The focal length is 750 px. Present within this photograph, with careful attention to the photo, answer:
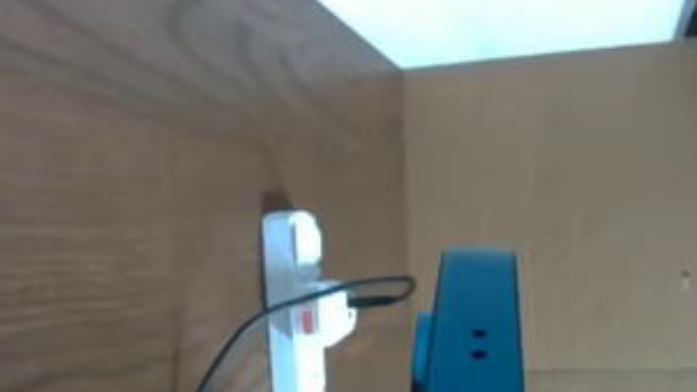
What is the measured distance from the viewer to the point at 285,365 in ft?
1.973

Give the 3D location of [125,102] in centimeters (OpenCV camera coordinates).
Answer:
(-12.5, -5.2, 46.4)

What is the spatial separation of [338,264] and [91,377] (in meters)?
0.377

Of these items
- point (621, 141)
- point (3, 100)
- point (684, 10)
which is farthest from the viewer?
point (621, 141)

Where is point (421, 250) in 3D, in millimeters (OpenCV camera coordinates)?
(99, 73, 1002)

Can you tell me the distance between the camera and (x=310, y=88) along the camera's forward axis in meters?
0.735

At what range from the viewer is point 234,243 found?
1.865 ft

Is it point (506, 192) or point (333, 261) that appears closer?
point (333, 261)

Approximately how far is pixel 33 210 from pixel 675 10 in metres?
0.678

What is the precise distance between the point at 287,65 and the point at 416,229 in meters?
0.384

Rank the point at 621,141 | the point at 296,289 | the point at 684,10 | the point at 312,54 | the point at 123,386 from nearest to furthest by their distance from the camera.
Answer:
the point at 123,386, the point at 296,289, the point at 312,54, the point at 684,10, the point at 621,141

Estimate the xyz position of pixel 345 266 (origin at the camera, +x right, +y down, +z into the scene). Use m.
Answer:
(-0.001, 0.074, 0.786)

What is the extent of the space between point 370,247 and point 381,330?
0.333 feet

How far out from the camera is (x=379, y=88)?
94.4 centimetres

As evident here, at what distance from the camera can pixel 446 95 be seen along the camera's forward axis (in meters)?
0.999

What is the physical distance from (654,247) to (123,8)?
67.1cm

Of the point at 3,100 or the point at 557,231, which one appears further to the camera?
the point at 557,231

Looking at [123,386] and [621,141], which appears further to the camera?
[621,141]

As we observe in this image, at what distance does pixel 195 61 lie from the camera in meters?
0.541

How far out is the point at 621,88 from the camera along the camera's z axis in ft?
2.981

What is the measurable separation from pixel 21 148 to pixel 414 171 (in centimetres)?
67.1

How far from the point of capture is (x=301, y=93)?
0.710 meters

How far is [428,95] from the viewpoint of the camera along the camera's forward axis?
101.0 centimetres
